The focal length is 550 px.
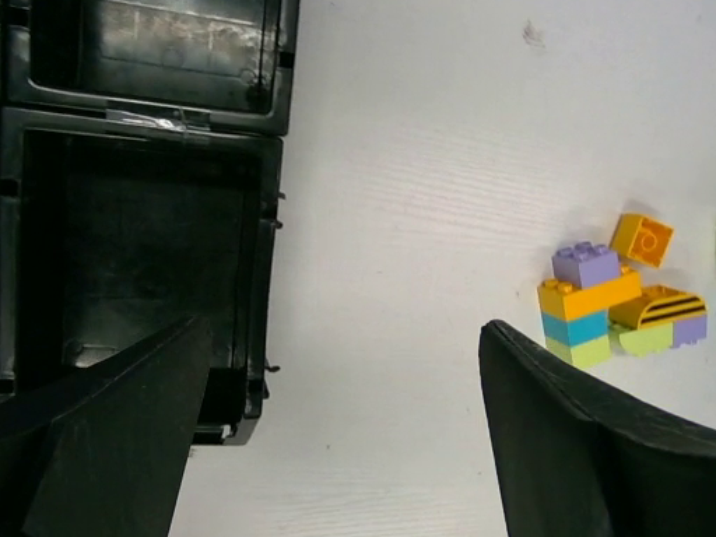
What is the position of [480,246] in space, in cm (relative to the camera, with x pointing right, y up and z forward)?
(8.5, 1.5, 37.9)

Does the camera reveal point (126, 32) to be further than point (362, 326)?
No

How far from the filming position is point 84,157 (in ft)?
0.991

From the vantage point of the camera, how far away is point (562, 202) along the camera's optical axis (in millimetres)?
390

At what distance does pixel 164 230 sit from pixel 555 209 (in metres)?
0.265

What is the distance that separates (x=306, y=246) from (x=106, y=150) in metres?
0.127

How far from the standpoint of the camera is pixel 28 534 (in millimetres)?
70

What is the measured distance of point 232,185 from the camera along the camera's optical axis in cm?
32.5

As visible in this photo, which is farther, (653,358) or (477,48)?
(653,358)

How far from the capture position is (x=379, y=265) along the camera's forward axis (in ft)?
1.188

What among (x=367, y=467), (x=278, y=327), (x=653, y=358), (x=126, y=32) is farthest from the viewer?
(x=653, y=358)

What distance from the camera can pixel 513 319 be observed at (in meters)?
0.396

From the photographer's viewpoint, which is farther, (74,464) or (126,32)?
(126,32)

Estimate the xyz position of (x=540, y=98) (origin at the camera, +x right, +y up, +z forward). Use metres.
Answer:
(0.125, 0.117, 0.373)

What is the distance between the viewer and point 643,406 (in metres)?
0.088

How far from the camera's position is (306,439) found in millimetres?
369

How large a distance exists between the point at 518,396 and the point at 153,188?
264 millimetres

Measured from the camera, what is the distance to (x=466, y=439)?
402 mm

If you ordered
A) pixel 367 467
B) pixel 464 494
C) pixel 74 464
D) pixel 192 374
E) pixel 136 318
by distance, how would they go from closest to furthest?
pixel 74 464 → pixel 192 374 → pixel 136 318 → pixel 367 467 → pixel 464 494

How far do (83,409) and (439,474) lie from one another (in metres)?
0.357

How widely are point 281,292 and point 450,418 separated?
0.156 metres

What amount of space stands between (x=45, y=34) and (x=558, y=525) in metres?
0.271

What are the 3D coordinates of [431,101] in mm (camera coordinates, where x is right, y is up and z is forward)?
(48, 108, 353)
